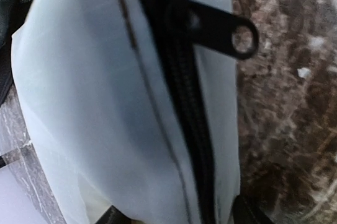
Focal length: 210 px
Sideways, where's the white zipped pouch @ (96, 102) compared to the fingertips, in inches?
left: 1.2
